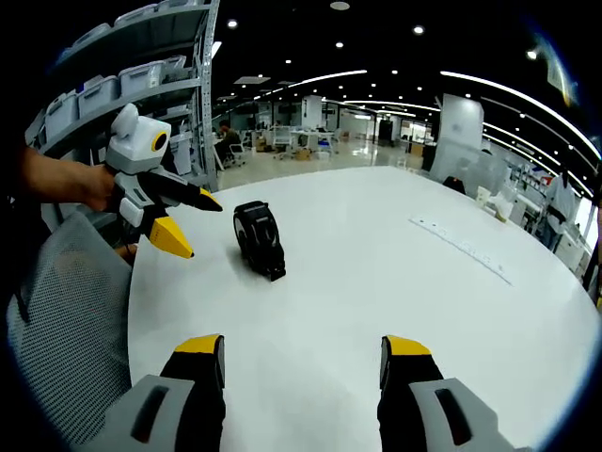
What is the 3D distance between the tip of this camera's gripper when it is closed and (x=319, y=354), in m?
0.07

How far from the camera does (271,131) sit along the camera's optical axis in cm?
471.4

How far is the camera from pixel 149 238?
139 mm

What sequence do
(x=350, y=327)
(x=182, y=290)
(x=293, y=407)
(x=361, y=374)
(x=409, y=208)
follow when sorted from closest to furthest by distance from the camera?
(x=293, y=407)
(x=361, y=374)
(x=350, y=327)
(x=182, y=290)
(x=409, y=208)

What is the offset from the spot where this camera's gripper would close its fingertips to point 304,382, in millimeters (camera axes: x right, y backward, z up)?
(-4, -23, -68)

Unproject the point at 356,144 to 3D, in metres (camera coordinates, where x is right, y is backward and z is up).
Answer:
(1.399, -4.706, 2.535)

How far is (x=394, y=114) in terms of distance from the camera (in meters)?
4.52

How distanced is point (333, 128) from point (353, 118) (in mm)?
703

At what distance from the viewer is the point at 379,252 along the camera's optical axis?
0.32m

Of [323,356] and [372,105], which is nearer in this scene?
[323,356]

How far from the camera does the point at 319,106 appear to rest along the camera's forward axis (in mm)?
4685

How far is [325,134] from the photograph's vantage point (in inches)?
177.14

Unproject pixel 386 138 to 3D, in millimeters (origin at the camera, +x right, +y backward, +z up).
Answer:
(2290, -4705, 2834)

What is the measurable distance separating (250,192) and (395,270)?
44.1cm

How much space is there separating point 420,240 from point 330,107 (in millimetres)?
5856

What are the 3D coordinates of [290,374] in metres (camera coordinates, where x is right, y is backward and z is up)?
(-0.013, -0.156, -0.125)

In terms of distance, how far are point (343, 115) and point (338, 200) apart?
5.57 m

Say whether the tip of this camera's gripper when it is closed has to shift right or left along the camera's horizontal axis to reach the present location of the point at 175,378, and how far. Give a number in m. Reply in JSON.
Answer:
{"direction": "left", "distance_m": 0.057}

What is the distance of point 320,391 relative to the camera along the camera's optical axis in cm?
14.2

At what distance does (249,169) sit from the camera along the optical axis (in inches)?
144.27

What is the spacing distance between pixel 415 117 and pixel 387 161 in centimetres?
193.5

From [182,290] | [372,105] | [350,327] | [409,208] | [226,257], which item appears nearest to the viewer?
[350,327]

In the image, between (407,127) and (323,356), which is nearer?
(323,356)

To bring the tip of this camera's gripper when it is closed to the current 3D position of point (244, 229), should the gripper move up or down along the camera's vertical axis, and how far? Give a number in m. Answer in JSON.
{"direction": "up", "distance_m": 0.077}

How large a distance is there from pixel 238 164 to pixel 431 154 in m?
4.82

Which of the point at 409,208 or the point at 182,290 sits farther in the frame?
the point at 409,208

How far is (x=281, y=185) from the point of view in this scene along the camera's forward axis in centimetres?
60.5
